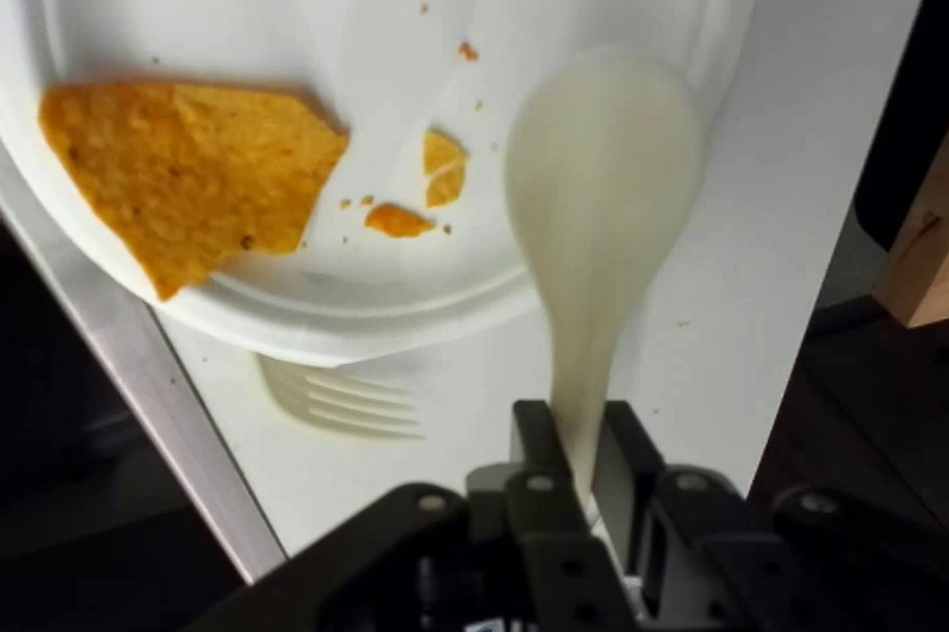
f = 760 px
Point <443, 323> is 1.5 centimeters above the table.
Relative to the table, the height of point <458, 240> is 0.0 centimeters.
